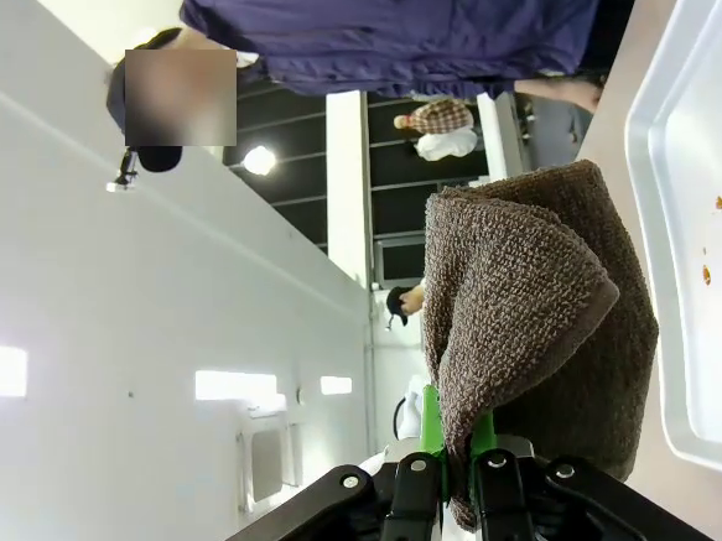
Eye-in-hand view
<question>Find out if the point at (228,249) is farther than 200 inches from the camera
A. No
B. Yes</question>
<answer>A</answer>
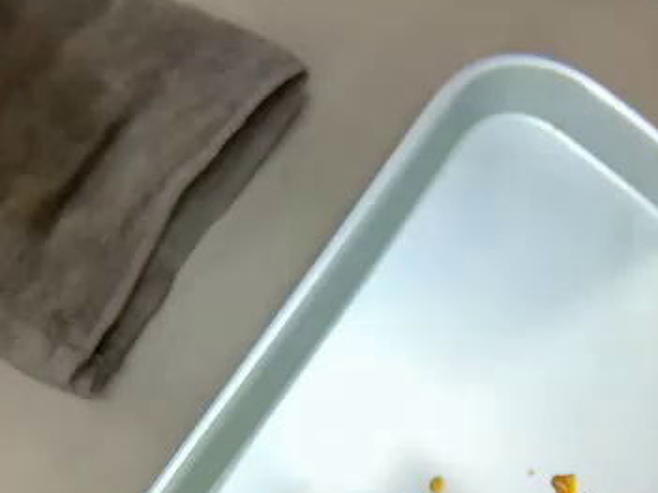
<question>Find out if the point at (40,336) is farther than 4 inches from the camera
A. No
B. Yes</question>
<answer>B</answer>
